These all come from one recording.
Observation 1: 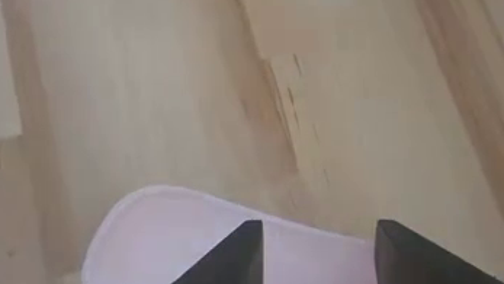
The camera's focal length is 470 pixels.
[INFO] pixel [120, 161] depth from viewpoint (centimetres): 25.8
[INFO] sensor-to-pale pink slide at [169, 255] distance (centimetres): 21.9
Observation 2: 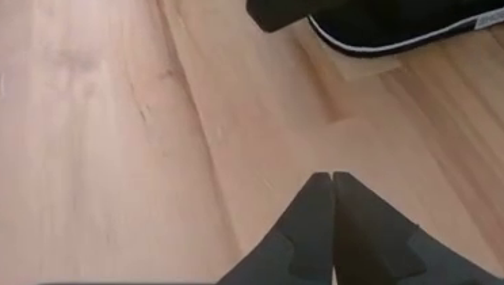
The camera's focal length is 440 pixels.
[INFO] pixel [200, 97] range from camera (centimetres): 27.2
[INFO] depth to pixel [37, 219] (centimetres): 23.3
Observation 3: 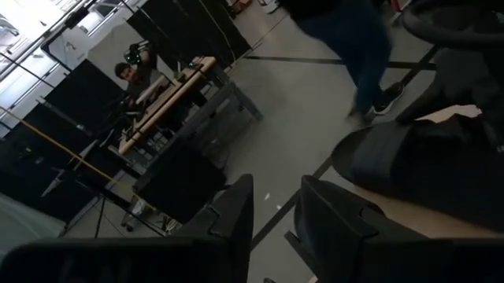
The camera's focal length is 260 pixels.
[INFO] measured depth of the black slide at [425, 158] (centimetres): 27.7
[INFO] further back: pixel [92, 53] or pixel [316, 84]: pixel [92, 53]
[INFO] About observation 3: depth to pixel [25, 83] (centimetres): 333.0
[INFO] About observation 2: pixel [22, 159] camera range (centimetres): 25.6
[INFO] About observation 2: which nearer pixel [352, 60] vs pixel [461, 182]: pixel [461, 182]
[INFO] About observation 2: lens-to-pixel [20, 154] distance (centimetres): 25.8
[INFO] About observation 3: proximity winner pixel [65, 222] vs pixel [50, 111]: pixel [50, 111]
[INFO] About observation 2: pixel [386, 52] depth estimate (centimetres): 27.4
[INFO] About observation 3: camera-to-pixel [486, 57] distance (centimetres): 17.2
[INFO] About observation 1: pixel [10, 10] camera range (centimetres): 28.5
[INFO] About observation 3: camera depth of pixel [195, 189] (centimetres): 224.8
